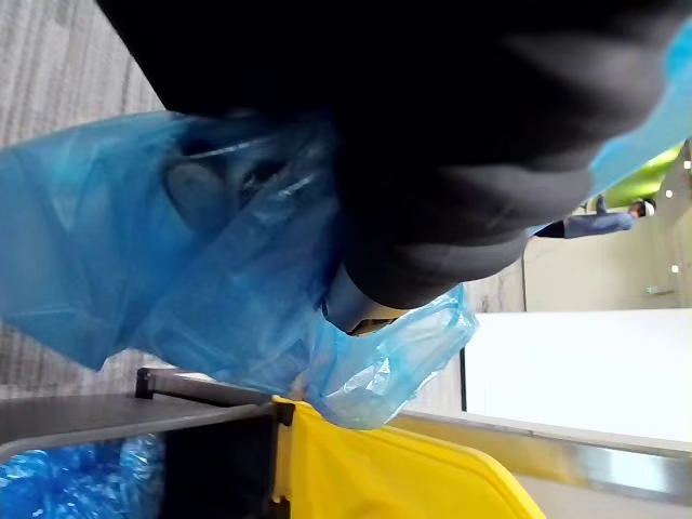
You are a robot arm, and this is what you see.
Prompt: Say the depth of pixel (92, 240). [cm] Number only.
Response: 12.0

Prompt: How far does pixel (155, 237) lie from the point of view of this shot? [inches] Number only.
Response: 4.6

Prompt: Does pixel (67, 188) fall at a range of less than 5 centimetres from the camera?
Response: nope

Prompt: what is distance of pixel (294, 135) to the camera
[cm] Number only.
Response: 9.4

